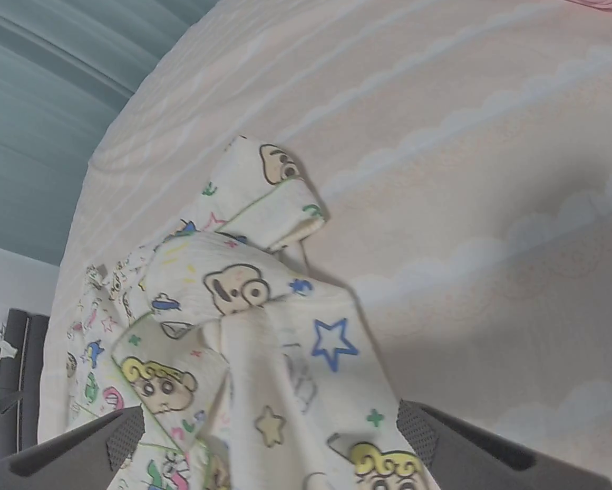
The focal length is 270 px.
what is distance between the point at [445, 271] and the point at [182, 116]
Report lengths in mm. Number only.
443
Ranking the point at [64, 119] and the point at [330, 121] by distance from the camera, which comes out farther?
point at [64, 119]
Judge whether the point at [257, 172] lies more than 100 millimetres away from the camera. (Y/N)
Y.
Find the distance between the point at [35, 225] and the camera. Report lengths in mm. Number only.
1322
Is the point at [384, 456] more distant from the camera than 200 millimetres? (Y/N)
N.
